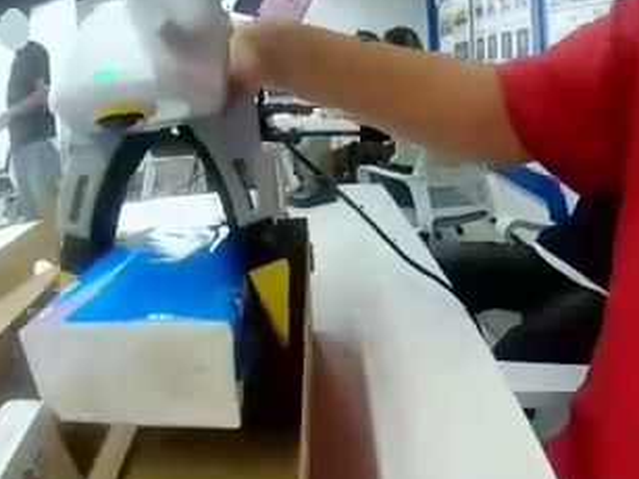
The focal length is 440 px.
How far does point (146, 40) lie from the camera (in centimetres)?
14.7

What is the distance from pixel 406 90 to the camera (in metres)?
0.316

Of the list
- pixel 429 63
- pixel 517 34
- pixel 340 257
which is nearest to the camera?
pixel 429 63

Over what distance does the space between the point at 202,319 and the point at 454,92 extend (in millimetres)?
270

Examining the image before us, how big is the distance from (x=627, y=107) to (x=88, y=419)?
40.6 centimetres

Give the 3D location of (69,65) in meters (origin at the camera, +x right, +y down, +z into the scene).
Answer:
(-0.097, -0.078, 0.149)

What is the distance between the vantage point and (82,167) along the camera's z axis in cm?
21.1

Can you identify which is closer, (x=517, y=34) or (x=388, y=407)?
(x=388, y=407)

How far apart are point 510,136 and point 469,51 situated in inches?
135.55

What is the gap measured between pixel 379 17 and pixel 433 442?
453.7 centimetres

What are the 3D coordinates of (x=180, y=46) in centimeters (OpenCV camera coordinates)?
(-5.2, -7.9, 15.6)

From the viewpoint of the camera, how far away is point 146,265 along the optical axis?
0.673ft

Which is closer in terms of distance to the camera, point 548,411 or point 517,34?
point 548,411

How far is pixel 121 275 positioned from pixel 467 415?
8.61 inches

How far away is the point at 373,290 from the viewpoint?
1.368 feet

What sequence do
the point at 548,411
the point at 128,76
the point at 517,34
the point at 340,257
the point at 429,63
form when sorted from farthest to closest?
the point at 517,34 → the point at 340,257 → the point at 548,411 → the point at 429,63 → the point at 128,76

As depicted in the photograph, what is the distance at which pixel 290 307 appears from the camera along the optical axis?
0.228 metres

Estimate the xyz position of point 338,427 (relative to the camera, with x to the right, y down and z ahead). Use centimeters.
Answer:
(1.2, 11.1, 24.3)

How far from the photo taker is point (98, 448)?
0.708 ft

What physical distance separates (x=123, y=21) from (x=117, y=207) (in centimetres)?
11.5

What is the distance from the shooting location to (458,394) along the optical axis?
10.59 inches

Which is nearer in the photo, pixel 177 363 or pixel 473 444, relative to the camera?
pixel 177 363

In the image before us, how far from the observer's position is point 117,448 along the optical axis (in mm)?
217
